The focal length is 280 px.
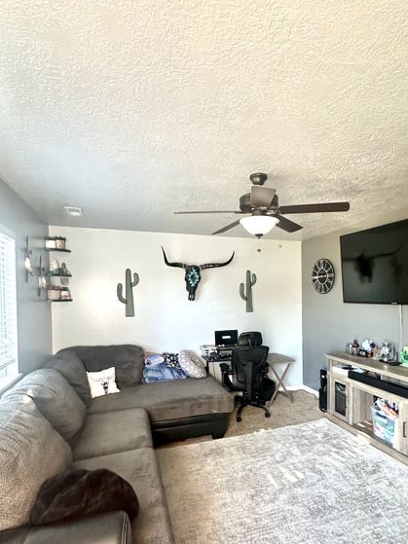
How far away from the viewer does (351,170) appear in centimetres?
219

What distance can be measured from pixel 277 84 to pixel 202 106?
1.27 feet

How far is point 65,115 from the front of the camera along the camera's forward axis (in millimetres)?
1659

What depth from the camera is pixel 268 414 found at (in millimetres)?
3443

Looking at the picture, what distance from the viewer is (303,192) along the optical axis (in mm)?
2631

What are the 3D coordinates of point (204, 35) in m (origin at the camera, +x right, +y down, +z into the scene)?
(0.01, -0.85, 1.14)

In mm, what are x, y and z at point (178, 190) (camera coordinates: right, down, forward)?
(-209, -713, 2676)

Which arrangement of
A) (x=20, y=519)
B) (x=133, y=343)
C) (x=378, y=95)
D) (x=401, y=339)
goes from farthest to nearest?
(x=133, y=343) > (x=401, y=339) > (x=378, y=95) > (x=20, y=519)

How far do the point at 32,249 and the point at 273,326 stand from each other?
141 inches

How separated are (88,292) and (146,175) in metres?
2.26

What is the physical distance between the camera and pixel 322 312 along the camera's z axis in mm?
4239

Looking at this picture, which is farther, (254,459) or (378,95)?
(254,459)

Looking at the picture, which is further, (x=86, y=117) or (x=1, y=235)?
(x=1, y=235)

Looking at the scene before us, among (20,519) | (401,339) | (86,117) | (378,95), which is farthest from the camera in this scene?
(401,339)

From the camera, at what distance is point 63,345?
3859mm

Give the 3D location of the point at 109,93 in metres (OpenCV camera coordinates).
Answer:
(-0.43, -0.82, 1.48)

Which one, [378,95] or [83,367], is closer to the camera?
[378,95]

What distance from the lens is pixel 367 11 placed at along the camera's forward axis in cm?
102

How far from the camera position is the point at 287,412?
11.6 feet

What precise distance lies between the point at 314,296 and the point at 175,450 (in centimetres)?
314

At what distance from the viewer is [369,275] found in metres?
3.17

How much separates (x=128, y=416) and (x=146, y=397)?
1.53ft

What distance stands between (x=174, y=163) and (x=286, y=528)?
2.68m
